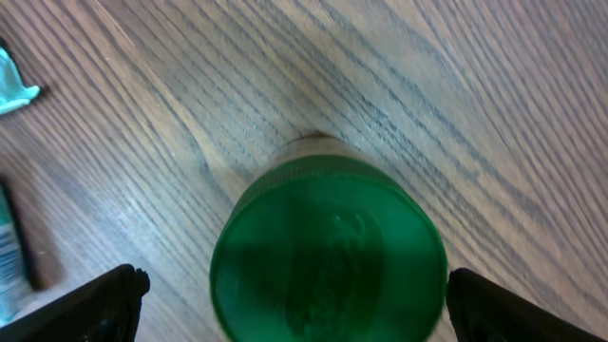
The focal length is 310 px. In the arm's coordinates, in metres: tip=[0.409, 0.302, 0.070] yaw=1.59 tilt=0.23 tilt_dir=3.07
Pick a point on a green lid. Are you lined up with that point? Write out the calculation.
Green lid: at (328, 251)
Spot straight below the gripper: (300, 282)
Error right in the picture ≈ 0.007 m
Error up in the picture ≈ 0.016 m
Picture right, in the arm's axes = (cos(yaw), sin(yaw)) = (cos(1.59), sin(1.59)) = (-0.019, 1.000)
Picture up, in the arm's axes = (-sin(yaw), cos(yaw)) = (-1.000, -0.019)
Move = error right × picture right + error up × picture up = 0.007 × (-0.019, 1.000) + 0.016 × (-1.000, -0.019) = (-0.016, 0.007) m
Goal = tip + move = (0.409, 0.302) + (-0.016, 0.007) = (0.393, 0.309) m
Distance to move = √((-0.016)² + 0.007²) = 0.017 m
Lined up (within 0.02 m)? 0.017 < 0.02, so yes
